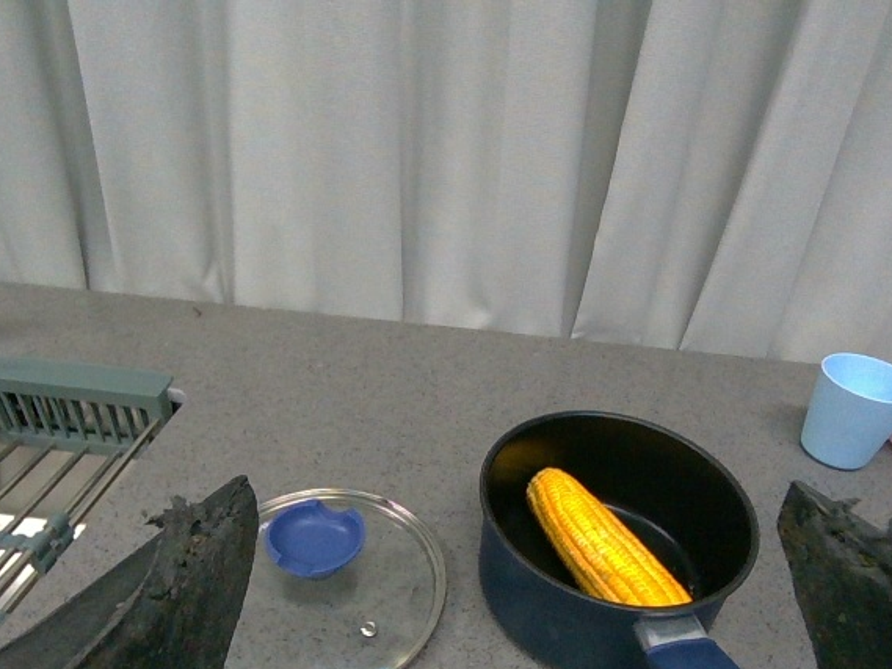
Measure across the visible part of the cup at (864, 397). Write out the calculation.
Real size ≈ 10.4 cm
Edges: (841, 467), (877, 359)
Size in the image = √((877 - 841)² + (467 - 359)²) = 114 px
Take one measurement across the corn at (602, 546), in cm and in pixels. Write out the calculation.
Real size ≈ 4.6 cm
Edges: (574, 575), (624, 525)
Size in the image = √((624 - 574)² + (575 - 525)²) = 71 px
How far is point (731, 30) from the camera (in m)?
0.545
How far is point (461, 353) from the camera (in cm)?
68.5
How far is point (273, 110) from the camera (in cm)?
61.7
